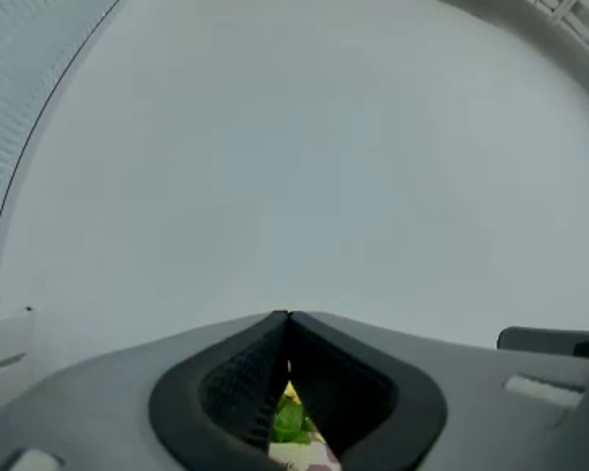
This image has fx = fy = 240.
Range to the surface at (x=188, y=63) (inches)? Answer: I'd say 26.2 in.
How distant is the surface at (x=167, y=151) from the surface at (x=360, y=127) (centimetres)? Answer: Roughly 59.7 cm.
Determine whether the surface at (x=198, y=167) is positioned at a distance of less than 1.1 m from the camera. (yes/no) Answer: Yes.
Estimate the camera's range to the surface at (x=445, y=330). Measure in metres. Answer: Roughly 0.670 m from the viewpoint.
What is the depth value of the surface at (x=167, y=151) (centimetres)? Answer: 63.1 cm.
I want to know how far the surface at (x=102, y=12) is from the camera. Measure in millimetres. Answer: That's 365 mm.
